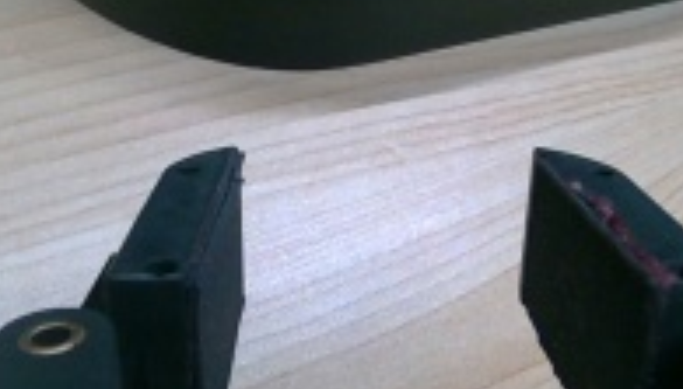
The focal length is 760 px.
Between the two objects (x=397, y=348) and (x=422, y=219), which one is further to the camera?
(x=422, y=219)

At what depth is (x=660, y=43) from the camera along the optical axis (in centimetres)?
26.3

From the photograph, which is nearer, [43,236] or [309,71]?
[43,236]

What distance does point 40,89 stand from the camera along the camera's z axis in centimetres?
17.5

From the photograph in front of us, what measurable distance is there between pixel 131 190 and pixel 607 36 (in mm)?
170

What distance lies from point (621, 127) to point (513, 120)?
37 millimetres

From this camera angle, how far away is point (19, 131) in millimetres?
167

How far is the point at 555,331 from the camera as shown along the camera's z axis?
9.5cm

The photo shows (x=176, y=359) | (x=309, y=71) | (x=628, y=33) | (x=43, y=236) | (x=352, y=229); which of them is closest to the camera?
(x=176, y=359)

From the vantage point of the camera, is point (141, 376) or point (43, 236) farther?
point (43, 236)

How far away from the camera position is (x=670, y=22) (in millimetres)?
273

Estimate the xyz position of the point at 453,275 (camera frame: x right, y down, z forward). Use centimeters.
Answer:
(2.6, 1.9, 18.0)

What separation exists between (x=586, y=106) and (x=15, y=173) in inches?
6.37

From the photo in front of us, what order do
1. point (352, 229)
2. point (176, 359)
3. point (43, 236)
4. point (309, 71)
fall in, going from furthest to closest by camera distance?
point (309, 71) > point (352, 229) > point (43, 236) > point (176, 359)

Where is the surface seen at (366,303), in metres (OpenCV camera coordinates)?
(0.005, 0.024, 0.169)

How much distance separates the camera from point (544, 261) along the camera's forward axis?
9.7 cm

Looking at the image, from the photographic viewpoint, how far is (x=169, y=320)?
2.87 inches

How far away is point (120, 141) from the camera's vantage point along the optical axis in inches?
6.86

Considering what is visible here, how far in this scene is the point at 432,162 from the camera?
0.199 metres

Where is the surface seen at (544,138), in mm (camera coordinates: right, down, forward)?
(57, -16, 217)

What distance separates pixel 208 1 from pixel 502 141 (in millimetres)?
88

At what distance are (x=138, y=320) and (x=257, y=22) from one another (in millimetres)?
126
